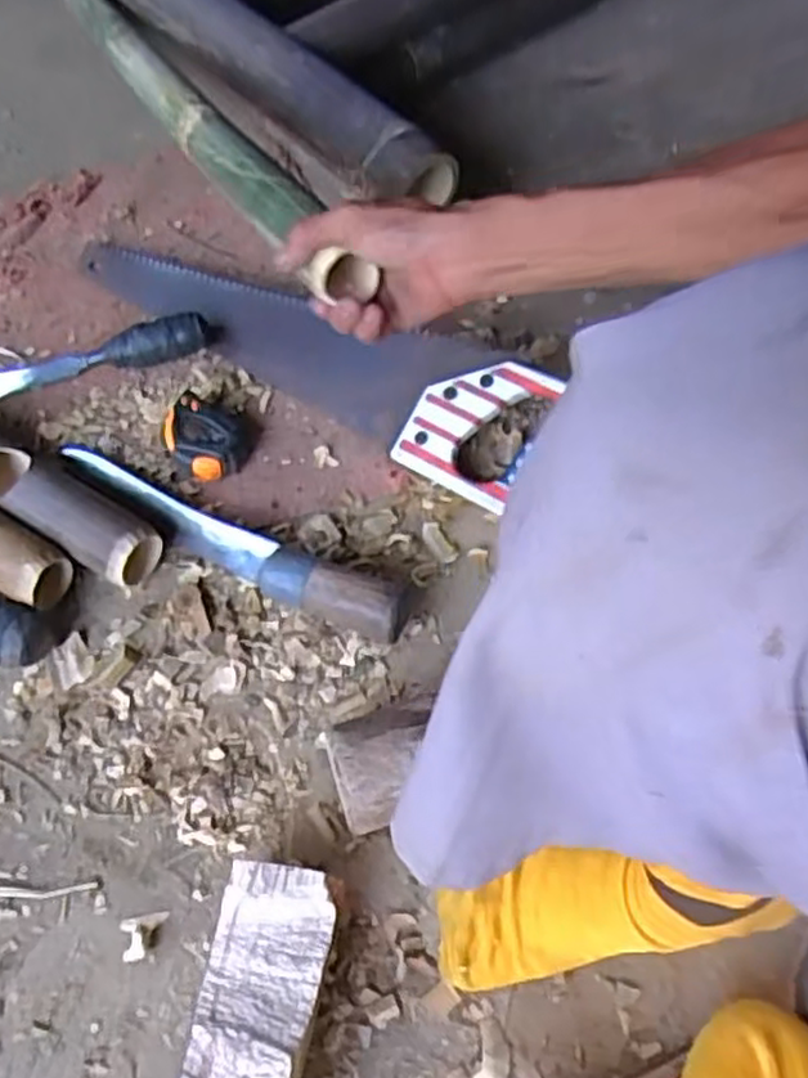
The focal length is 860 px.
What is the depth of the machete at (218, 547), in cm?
66.6
